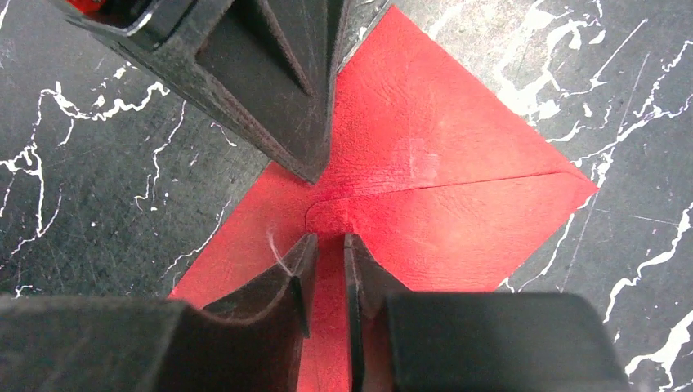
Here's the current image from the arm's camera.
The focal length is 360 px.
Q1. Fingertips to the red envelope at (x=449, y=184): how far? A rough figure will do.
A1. roughly 0.06m

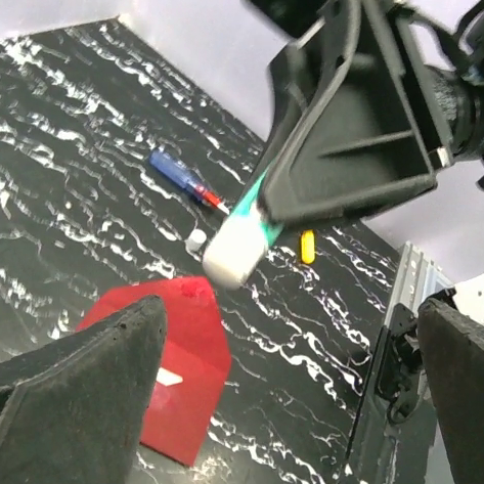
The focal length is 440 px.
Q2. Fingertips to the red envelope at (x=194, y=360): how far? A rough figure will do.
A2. roughly 0.38m

